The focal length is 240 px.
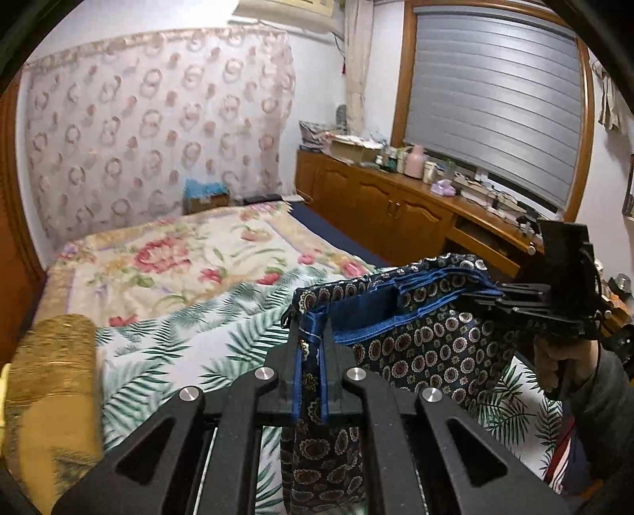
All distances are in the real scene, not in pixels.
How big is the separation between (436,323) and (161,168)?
71.97 inches

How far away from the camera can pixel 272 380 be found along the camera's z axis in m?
0.074

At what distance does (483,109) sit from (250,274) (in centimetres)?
171.8

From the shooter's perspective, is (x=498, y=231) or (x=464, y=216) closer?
(x=498, y=231)

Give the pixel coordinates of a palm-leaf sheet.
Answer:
(190,337)

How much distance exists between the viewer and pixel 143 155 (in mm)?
1251

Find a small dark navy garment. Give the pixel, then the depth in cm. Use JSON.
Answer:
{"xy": [428, 333], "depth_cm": 15.2}

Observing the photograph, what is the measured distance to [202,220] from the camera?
1082mm

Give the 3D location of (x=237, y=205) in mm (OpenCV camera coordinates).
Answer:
(-535, -451, 1701)

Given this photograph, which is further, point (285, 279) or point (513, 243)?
point (513, 243)

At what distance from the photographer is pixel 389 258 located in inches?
62.72

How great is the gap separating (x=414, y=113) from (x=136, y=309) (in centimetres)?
206.8

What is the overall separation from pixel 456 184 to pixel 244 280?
1504 millimetres

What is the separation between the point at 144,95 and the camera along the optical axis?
1.027 metres

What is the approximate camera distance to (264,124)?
1680 mm

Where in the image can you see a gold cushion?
(52, 380)

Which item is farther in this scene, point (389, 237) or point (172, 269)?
point (389, 237)

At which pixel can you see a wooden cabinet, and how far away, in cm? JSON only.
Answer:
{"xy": [377, 206], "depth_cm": 155.6}

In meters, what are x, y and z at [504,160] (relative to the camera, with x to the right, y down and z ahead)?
(1.238, -0.681, 1.079)

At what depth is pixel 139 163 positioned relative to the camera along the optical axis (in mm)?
1257

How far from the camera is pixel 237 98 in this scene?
1.441 metres
